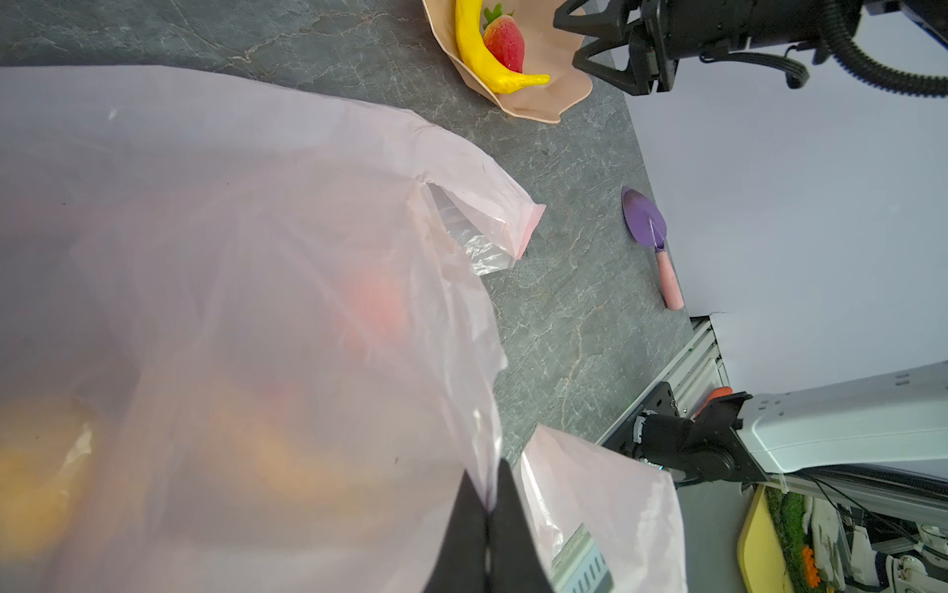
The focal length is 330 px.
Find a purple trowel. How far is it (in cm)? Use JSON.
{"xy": [643, 217], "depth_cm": 54.4}
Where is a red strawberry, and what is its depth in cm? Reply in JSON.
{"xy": [501, 33], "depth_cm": 35.5}
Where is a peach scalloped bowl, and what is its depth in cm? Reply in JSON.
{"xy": [538, 104], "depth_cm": 39.3}
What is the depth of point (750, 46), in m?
0.248
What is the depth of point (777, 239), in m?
0.541
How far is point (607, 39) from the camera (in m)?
0.281
